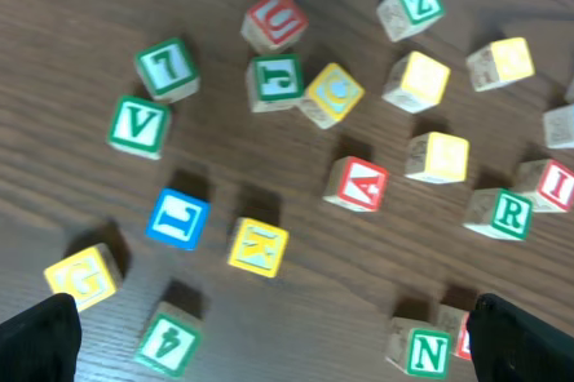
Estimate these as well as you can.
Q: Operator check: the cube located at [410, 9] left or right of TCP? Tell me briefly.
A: With respect to the fingers, the cube located at [410, 9] is located on the right.
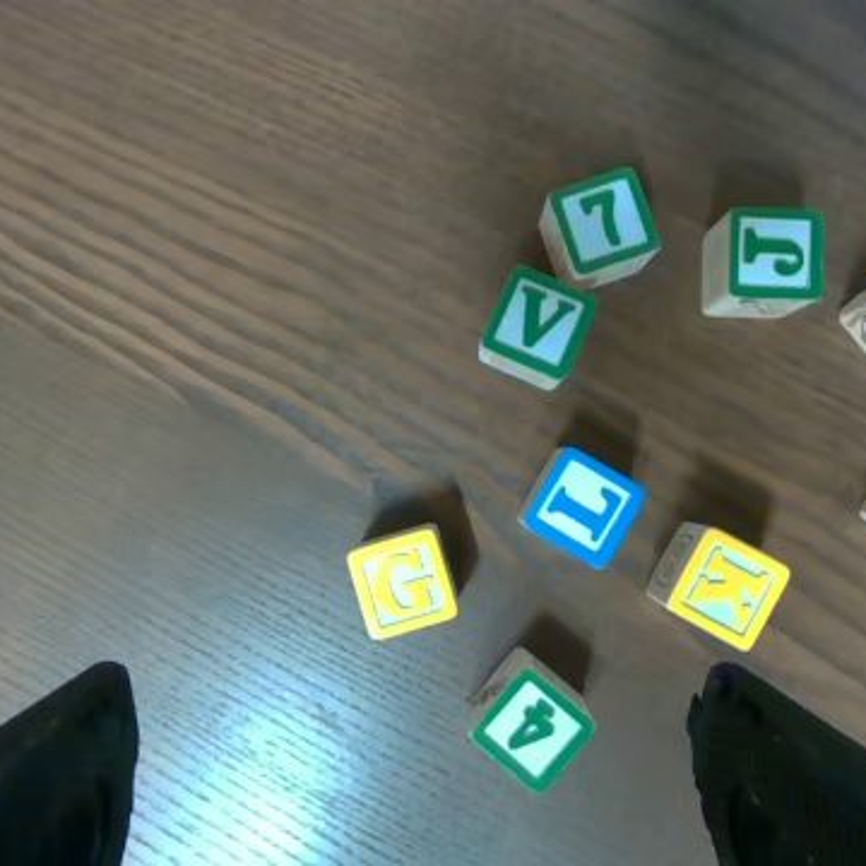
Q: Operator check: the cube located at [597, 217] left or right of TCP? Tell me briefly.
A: With respect to the fingers, the cube located at [597, 217] is located on the right.
